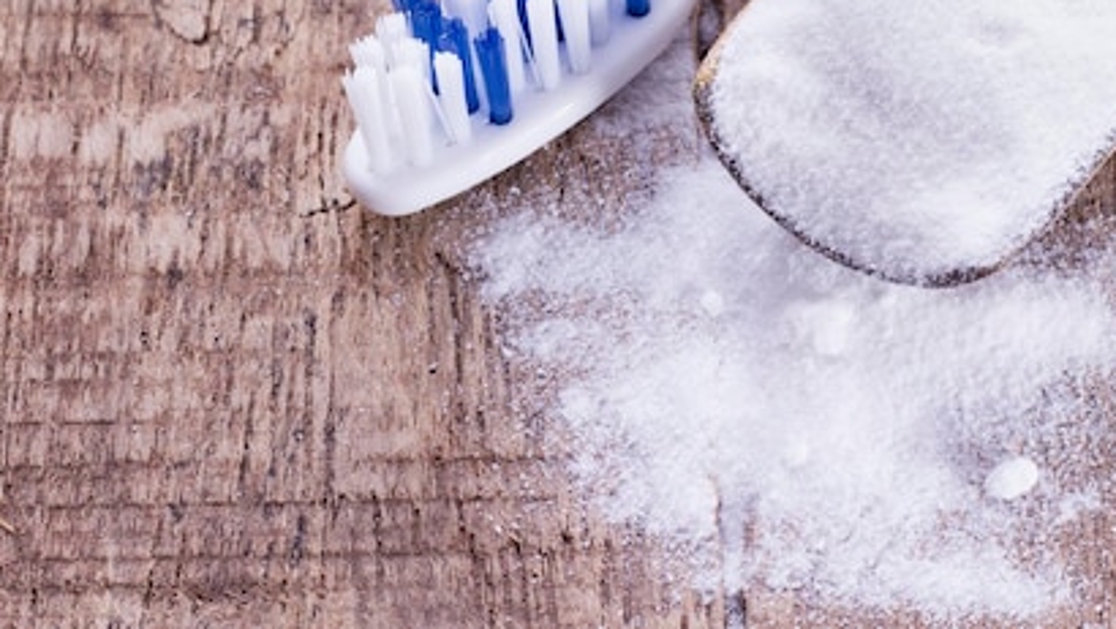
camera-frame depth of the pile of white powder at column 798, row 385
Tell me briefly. 226 mm, roughly.
